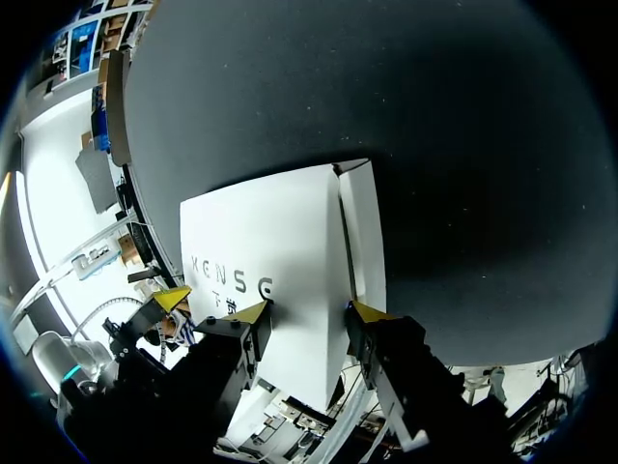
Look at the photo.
Input: Estimate the camera's range to the surface at (415, 182).
(A) 33.1 cm (B) 60.5 cm (C) 18.1 cm (D) 9.9 cm
Output: D
Input: Let me know the depth of the surface at (470, 196).
(A) 8.3 cm (B) 15.4 cm
Output: A
Input: Where along the depth axis is the surface at (422, 175), counting from the camera?
(A) 6.2 cm (B) 9.5 cm
Output: B
Input: The surface at (432, 176) and the surface at (463, 360): which is further from the camera?
(A) the surface at (463, 360) (B) the surface at (432, 176)
Output: A
Input: How far from the camera would you say the surface at (444, 136) is?
(A) 2.0 cm (B) 7.9 cm (C) 3.9 cm
Output: B
Input: Let me know the depth of the surface at (266, 250).
(A) 4.2 cm (B) 6.8 cm (C) 2.6 cm (D) 10.8 cm
Output: D
Input: how far is the surface at (415, 182) from the surface at (432, 176) in real life
Output: 1.0 cm.
